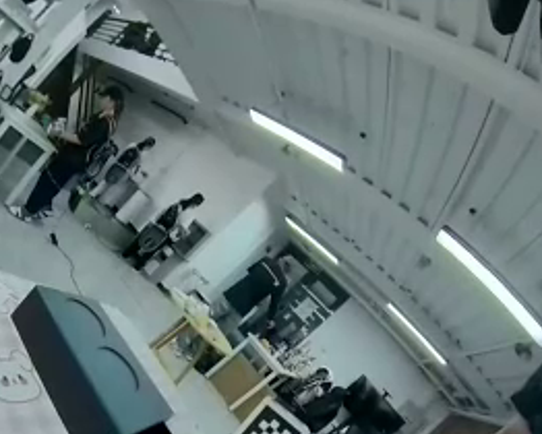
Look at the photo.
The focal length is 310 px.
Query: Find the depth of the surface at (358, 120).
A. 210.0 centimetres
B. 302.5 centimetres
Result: B
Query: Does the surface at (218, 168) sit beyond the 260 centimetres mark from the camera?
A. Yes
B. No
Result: A
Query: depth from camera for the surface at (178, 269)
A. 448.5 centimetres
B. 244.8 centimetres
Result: A
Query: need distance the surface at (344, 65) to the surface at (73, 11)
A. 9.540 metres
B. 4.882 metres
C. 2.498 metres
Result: C
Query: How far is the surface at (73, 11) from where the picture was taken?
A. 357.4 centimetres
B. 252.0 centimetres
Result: B
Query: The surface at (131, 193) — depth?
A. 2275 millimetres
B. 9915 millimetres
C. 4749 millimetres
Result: C
